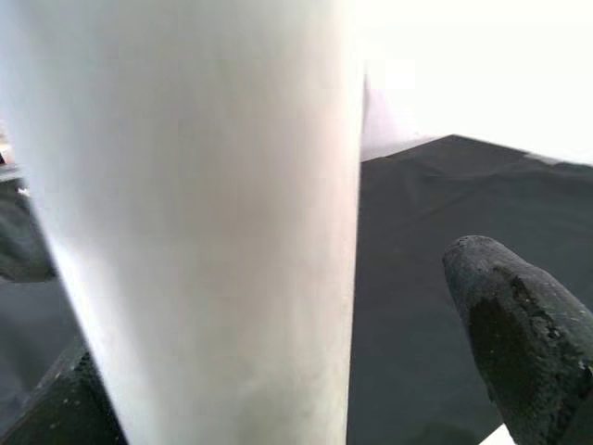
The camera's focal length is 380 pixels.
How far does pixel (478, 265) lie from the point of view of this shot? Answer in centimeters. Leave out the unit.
8.2
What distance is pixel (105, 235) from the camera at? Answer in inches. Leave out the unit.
1.8
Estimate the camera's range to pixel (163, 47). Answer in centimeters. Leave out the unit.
3.7
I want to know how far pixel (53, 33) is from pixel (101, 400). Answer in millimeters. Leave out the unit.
57
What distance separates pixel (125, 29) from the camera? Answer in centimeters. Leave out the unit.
3.7
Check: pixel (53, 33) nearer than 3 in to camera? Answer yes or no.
yes
